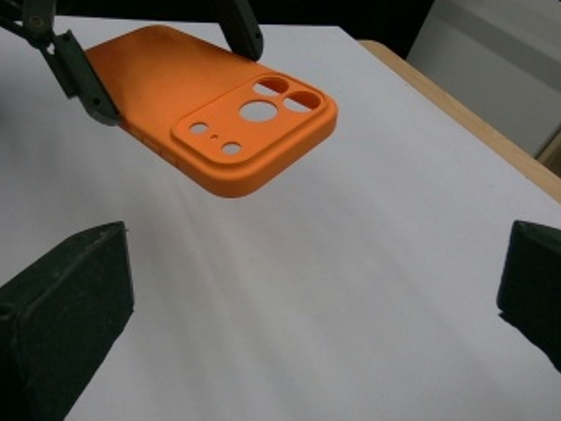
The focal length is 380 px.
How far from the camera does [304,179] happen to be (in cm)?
34.4

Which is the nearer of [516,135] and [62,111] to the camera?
[62,111]

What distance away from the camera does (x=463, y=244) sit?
12.80 inches

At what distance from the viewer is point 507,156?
19.42 inches

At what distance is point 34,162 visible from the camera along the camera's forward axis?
29.2 cm

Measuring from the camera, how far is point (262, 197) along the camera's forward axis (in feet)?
1.039

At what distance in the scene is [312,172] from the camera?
0.354 metres

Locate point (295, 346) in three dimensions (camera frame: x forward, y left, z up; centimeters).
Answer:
(23.0, -0.9, -8.2)

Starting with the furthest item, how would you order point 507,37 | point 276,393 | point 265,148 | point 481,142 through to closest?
point 507,37
point 481,142
point 276,393
point 265,148

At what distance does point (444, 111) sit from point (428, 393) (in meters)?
0.438

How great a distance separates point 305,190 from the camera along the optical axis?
1.097ft

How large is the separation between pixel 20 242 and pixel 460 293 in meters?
0.307

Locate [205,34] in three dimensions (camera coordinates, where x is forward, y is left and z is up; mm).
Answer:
(526, 103, 244)

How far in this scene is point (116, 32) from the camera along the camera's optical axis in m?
0.472

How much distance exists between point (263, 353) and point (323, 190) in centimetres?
16.2

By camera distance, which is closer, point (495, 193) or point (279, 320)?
point (279, 320)

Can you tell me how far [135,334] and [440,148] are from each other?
1.223 ft
